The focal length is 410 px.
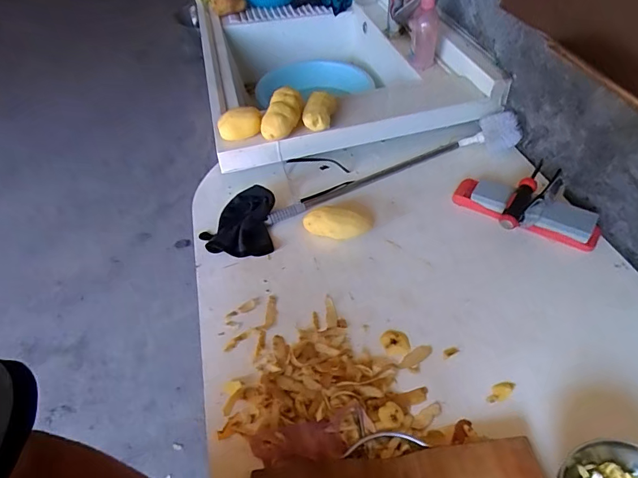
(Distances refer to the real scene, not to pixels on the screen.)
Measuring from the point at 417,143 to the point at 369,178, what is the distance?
169mm

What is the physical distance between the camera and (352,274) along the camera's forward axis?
0.695 metres

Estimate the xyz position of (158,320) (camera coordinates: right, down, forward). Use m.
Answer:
(-0.647, 0.330, 1.652)

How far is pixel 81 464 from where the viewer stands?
0.356 meters

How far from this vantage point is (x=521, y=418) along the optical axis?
1.720 ft

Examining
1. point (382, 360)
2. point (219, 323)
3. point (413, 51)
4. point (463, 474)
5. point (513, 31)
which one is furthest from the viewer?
point (413, 51)

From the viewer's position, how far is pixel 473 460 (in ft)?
1.554

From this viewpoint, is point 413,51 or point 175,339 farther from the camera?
point 175,339

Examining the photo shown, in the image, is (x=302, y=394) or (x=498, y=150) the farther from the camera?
(x=498, y=150)

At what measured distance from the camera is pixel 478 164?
0.883 m

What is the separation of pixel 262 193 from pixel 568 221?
0.546 meters

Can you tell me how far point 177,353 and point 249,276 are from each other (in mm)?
970

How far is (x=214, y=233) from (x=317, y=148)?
0.927 feet

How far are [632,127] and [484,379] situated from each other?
43.2 cm

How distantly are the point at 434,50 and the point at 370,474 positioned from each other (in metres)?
0.944

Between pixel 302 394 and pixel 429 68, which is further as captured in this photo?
pixel 429 68

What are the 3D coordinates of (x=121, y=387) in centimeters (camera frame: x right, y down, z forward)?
(-70.3, 52.8, 145.5)

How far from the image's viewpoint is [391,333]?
617 millimetres

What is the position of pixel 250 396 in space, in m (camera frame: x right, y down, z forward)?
(-0.095, 0.221, 0.571)

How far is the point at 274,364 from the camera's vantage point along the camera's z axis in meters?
0.599

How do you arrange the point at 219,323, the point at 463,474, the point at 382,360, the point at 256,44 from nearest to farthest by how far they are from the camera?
the point at 463,474 → the point at 382,360 → the point at 219,323 → the point at 256,44

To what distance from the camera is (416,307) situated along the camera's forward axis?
2.136ft

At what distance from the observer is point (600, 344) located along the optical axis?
1.909 feet
